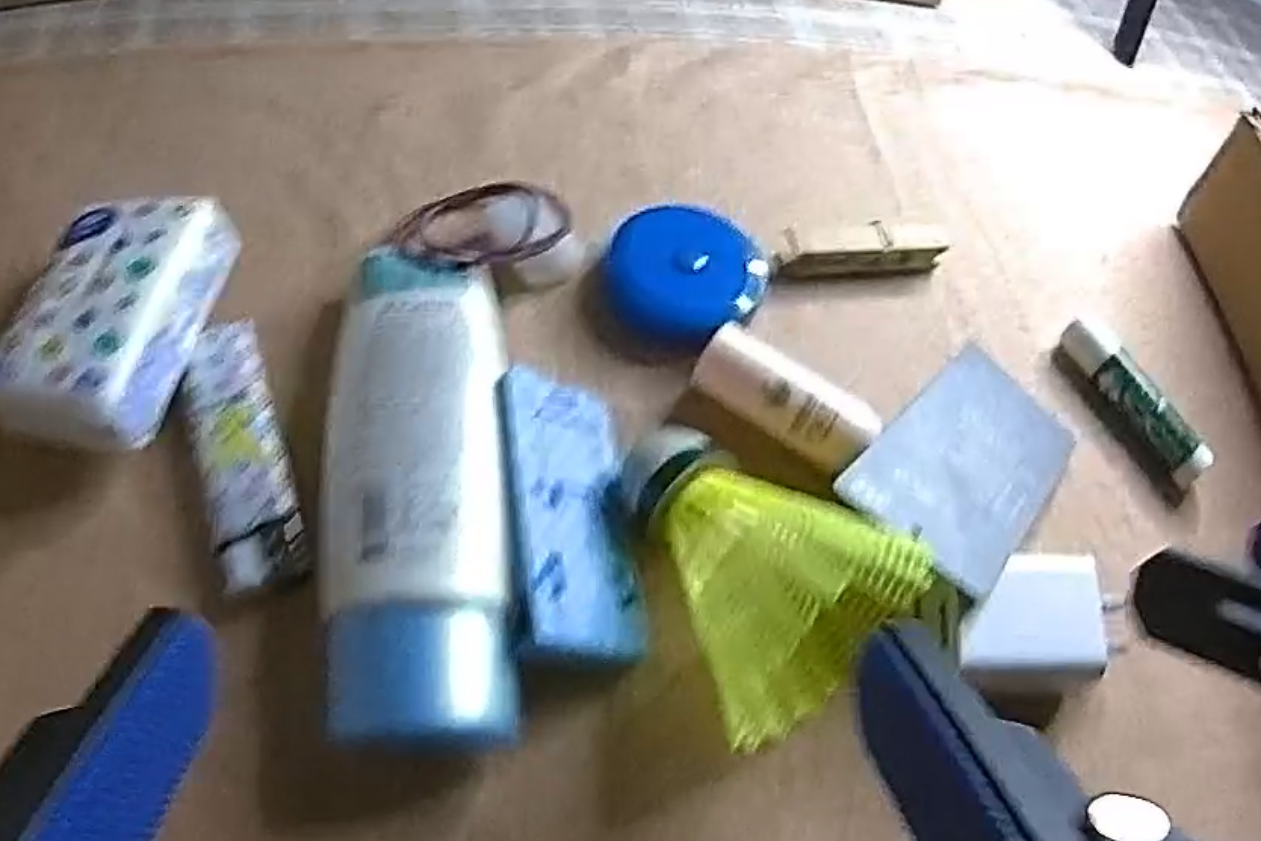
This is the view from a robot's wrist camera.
- If the round blue lid seen at 685,269 started tipping sideways toward the white tissue pack seen at 89,365, which side of the round blue lid seen at 685,269, right or left as the camera sees it, would need a brace?
- left
- To give the white tissue pack seen at 89,365 more sideways clearance from the round blue lid seen at 685,269, which way should the white tissue pack seen at 89,365 be slid in the image, right or left?
- left
